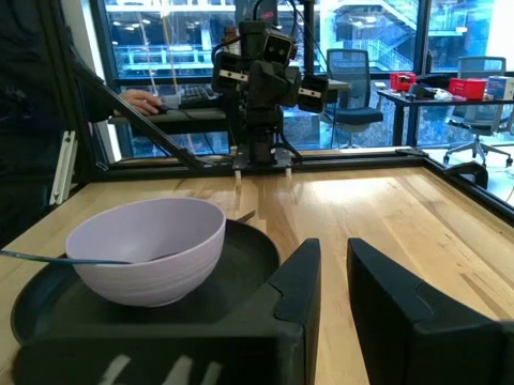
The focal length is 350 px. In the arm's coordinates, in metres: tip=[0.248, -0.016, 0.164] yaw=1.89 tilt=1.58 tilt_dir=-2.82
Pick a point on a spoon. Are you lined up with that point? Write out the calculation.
Spoon: pixel (77, 262)
Going straight down, the gripper lands: below the picture
Error right in the picture ≈ -0.196 m
Error up in the picture ≈ 0.147 m
Picture right, in the arm's axes = (cos(yaw), sin(yaw)) = (cos(1.89), sin(1.89)) = (-0.314, 0.949)
Picture up, in the arm's axes = (-sin(yaw), cos(yaw)) = (-0.949, -0.314)
Move = error right × picture right + error up × picture up = -0.196 × (-0.314, 0.949) + 0.147 × (-0.949, -0.314) = (-0.078, -0.232) m
Target = tip + move = (0.248, -0.016) + (-0.078, -0.232) = (0.170, -0.248) m
Length of the move = √((-0.078)² + (-0.232)²) = 0.245 m
Lined up (within 0.02 m)? 0.245 ≥ 0.02, so no
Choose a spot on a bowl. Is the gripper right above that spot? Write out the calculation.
Bowl: pixel (144, 230)
Going straight down, the gripper lands: below the picture
Error right in the picture ≈ -0.198 m
Error up in the picture ≈ 0.265 m
Picture right, in the arm's axes = (cos(yaw), sin(yaw)) = (cos(1.89), sin(1.89)) = (-0.314, 0.949)
Picture up, in the arm's axes = (-sin(yaw), cos(yaw)) = (-0.949, -0.314)
Move = error right × picture right + error up × picture up = -0.198 × (-0.314, 0.949) + 0.265 × (-0.949, -0.314) = (-0.189, -0.271) m
Target = tip + move = (0.248, -0.016) + (-0.189, -0.271) = (0.059, -0.287) m
Length of the move = √((-0.189)² + (-0.271)²) = 0.330 m
Lined up (within 0.02 m)? 0.330 ≥ 0.02, so no
